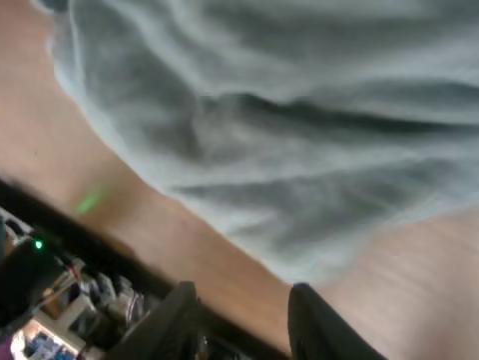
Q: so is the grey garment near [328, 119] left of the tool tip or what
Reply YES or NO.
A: NO
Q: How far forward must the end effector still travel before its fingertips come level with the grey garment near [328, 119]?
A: 0.028 m forward.
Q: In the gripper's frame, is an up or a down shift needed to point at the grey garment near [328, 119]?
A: Up.
